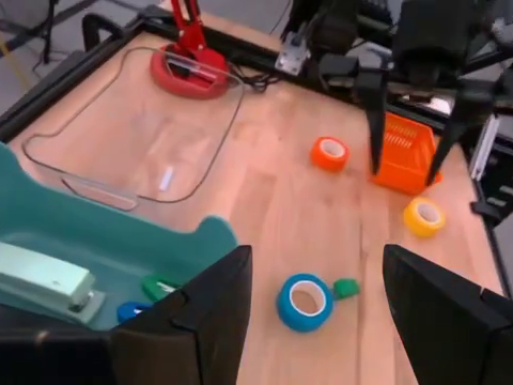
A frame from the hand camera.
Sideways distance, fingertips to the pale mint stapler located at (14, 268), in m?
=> 0.247 m left.
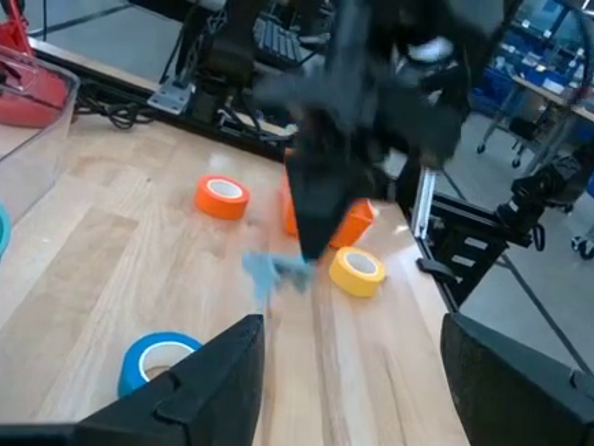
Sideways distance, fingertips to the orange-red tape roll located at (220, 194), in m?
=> 0.115 m left.
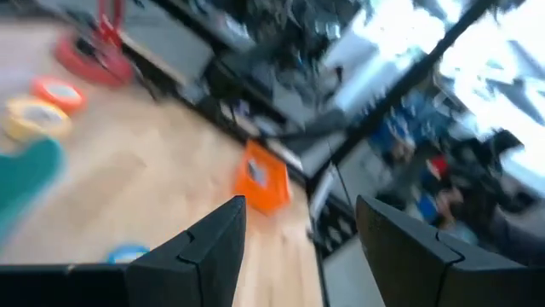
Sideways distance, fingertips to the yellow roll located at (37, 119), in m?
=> 0.320 m left.
